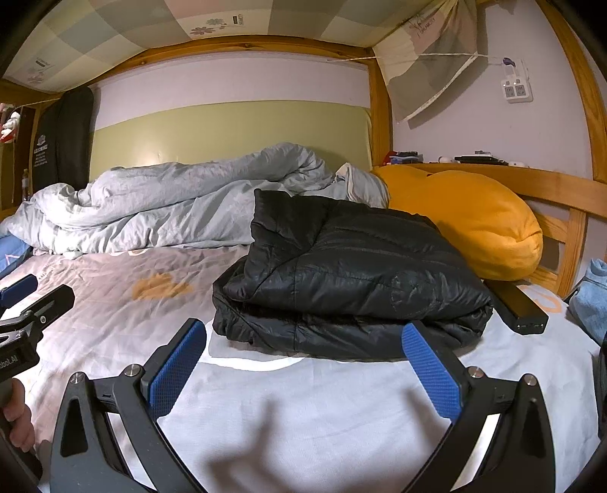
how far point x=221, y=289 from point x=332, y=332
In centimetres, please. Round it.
11 centimetres

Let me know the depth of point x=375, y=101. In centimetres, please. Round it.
95 centimetres

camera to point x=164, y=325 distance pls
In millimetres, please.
271 millimetres

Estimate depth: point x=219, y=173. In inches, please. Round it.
26 inches

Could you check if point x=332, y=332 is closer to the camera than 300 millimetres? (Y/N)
Y

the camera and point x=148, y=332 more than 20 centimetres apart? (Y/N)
Y

